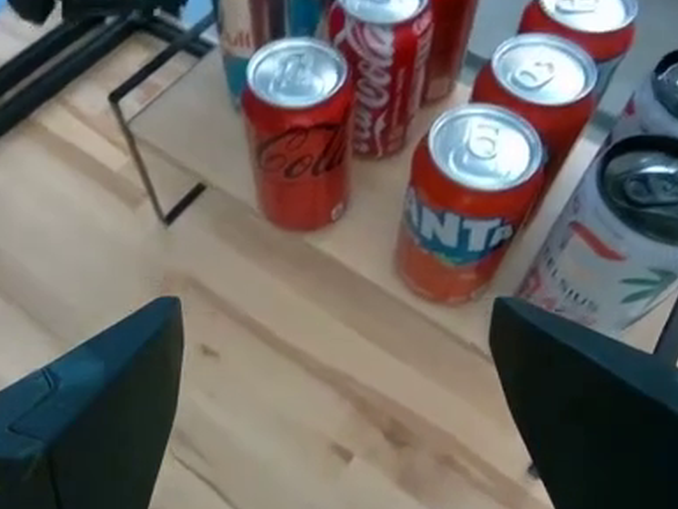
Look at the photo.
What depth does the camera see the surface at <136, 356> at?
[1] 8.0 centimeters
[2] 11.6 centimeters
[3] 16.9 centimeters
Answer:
1
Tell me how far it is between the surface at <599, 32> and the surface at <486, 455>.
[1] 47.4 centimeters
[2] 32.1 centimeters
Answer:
2
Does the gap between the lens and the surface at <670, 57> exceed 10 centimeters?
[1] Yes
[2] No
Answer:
1
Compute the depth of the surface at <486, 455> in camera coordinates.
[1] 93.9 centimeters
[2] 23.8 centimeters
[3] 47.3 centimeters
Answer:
3
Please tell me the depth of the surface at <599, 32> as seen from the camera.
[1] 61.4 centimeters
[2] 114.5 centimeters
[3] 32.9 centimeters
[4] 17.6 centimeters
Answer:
3
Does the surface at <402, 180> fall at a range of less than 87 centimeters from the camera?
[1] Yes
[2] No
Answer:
1
